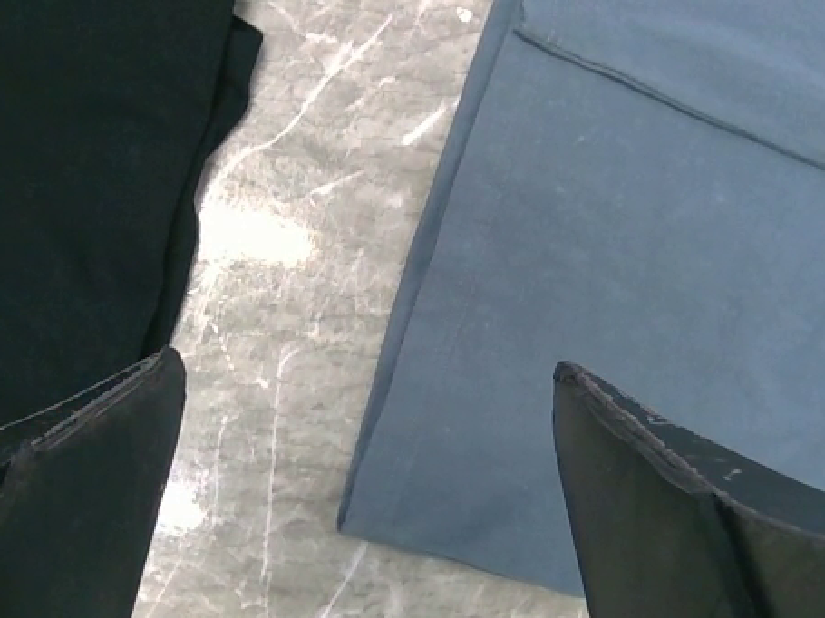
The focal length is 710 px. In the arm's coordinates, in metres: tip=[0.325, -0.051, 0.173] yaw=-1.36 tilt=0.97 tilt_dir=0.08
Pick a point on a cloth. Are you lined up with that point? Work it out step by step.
Cloth: at (713, 142)
Spot straight below the gripper: (313, 359)
Offset right in the image ≈ 0.187 m
Offset up in the image ≈ 0.104 m
Image right, in the arm's axes = (cos(yaw), sin(yaw)) = (cos(-1.36), sin(-1.36)) = (0.209, -0.978)
Image up, in the arm's axes = (-sin(yaw), cos(yaw)) = (0.978, 0.209)
Move = offset right × image right + offset up × image up = 0.187 × (0.209, -0.978) + 0.104 × (0.978, 0.209) = (0.141, -0.161) m
New position = tip + move = (0.325, -0.051) + (0.141, -0.161) = (0.466, -0.212) m
Length of the move = √(0.141² + (-0.161)²) = 0.214 m
Lined up (within 0.02 m)? 0.214 ≥ 0.02, so no
